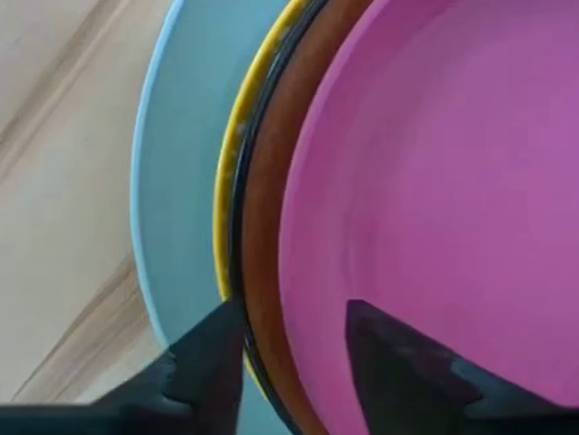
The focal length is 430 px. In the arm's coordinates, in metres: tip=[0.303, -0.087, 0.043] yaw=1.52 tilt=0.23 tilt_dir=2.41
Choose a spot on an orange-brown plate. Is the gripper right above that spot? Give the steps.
Orange-brown plate: pixel (263, 226)
Spot straight below the gripper: (288, 305)
Error right in the image ≈ -0.007 m
Error up in the image ≈ 0.022 m
Image right, in the arm's axes = (cos(yaw), sin(yaw)) = (cos(1.52), sin(1.52)) = (0.051, 0.999)
Image up, in the arm's axes = (-sin(yaw), cos(yaw)) = (-0.999, 0.051)
Move = error right × image right + error up × image up = -0.007 × (0.051, 0.999) + 0.022 × (-0.999, 0.051) = (-0.022, -0.006) m
Goal = tip + move = (0.303, -0.087) + (-0.022, -0.006) = (0.281, -0.093) m
Length of the move = √((-0.022)² + (-0.006)²) = 0.023 m
Lined up (within 0.02 m)? 0.023 ≥ 0.02, so no
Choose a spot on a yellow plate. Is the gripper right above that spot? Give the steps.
Yellow plate: pixel (226, 185)
Spot straight below the gripper: (288, 305)
Error right in the image ≈ -0.017 m
Error up in the image ≈ 0.032 m
Image right, in the arm's axes = (cos(yaw), sin(yaw)) = (cos(1.52), sin(1.52)) = (0.051, 0.999)
Image up, in the arm's axes = (-sin(yaw), cos(yaw)) = (-0.999, 0.051)
Move = error right × image right + error up × image up = -0.017 × (0.051, 0.999) + 0.032 × (-0.999, 0.051) = (-0.033, -0.015) m
Goal = tip + move = (0.303, -0.087) + (-0.033, -0.015) = (0.270, -0.102) m
Length of the move = √((-0.033)² + (-0.015)²) = 0.036 m
Lined up (within 0.02 m)? 0.036 ≥ 0.02, so no
